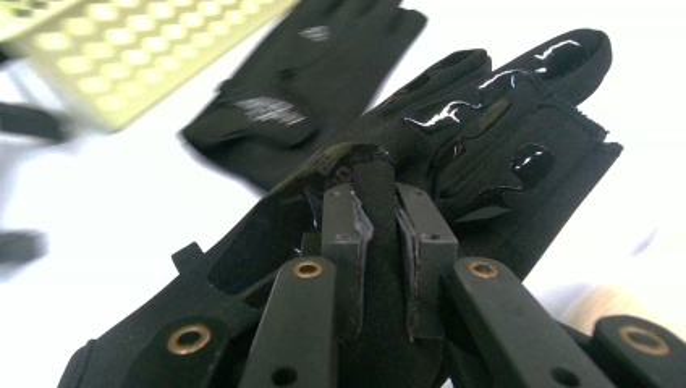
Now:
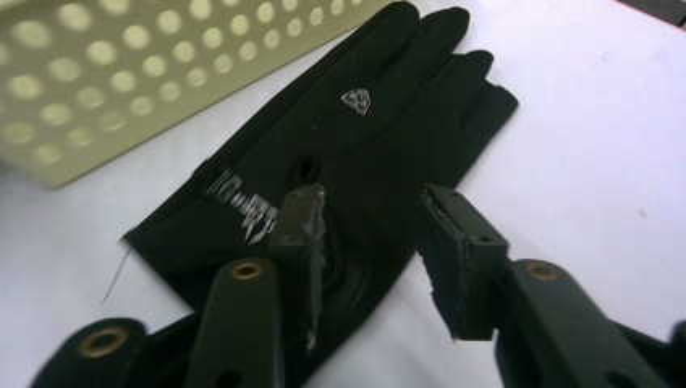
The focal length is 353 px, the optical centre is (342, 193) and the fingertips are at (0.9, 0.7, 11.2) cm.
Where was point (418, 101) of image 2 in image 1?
[355, 27]
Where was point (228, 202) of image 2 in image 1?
[243, 103]
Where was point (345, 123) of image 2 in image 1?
[309, 47]
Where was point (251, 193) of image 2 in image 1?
[258, 95]
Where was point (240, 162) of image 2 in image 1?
[249, 79]
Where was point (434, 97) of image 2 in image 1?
[365, 23]
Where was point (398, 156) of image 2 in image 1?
[345, 63]
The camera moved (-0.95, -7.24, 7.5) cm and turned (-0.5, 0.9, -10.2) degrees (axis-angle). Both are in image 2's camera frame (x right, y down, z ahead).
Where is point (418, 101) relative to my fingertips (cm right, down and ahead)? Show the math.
Same point in image 1: (355, 27)
Lens distortion: small
With the camera's turn undone = (355, 27) rotated by (0.5, -0.9, 10.2) degrees = (379, 28)
Parallax in y = 28 - 101 = -73 px
Pixels from centre = 28 - 193 = -165 px
Depth = (focal length × move down - pixels from centre × move ahead) / parallax = (353 × (-7.24) - (-165) × 7.5) / (-73) = (-2555.72 - (-1237.5)) / (-73) = -1318.22 / (-73) = 18.1 cm
Right of the camera = (x - centre x) × depth / focal length = (418 - 342) × 18.1 / 353 = 3.9 cm
Down from the camera = (y - centre y) × depth / focal length = (101 - 193) × 18.1 / 353 = -4.7 cm
Offset = (right, down, depth) - fingertips = (3.9, -4.7, 18.1) - (0.9, 0.7, 11.2) = (3.0, -5.4, 6.9) cm
Is that point where the fingertips would close? no
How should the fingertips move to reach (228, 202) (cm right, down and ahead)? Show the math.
Same point in image 1: (243, 103)
Lens distortion: small
With the camera's turn undone = (243, 103) rotated by (0.5, -0.9, 10.2) degrees = (255, 83)
Parallax in y = 83 - 202 = -119 px
Pixels from centre = 83 - 193 = -110 px
Depth = (focal length × move down - pixels from centre × move ahead) / parallax = (353 × (-7.24) - (-110) × 7.5) / (-119) = (-2555.72 - (-825)) / (-119) = -1730.72 / (-119) = 14.5 cm
Right of the camera = (x - centre x) × depth / focal length = (228 - 342) × 14.5 / 353 = -4.7 cm
Down from the camera = (y - centre y) × depth / focal length = (202 - 193) × 14.5 / 353 = 0.4 cm
Offset = (right, down, depth) - fingertips = (-4.7, 0.4, 14.5) - (0.9, 0.7, 11.2) = (-5.6, -0.3, 3.3) cm
Is that point where the fingertips would close? no
